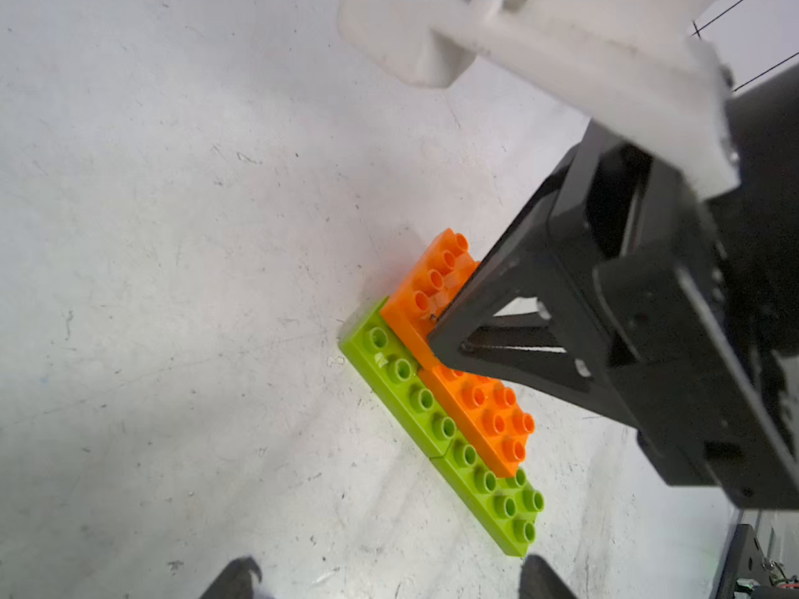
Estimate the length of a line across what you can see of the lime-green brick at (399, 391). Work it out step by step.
Physical size: about 6.4 cm
Edge pixels: (361, 322), (437, 458)
Apparent size = sqrt((437 - 361)^2 + (458 - 322)^2) = 156 px
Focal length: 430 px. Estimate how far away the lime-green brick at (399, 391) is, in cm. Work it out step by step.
Distance from the camera = focal length * physical size / apparent size = 430 * 6.4 / 156 = 17.6 cm
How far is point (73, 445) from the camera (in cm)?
11.4
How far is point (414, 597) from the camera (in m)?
0.169
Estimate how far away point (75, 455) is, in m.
0.113
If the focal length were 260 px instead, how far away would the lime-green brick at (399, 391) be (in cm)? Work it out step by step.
Distance from the camera = focal length * physical size / apparent size = 260 * 6.4 / 156 = 10.7 cm
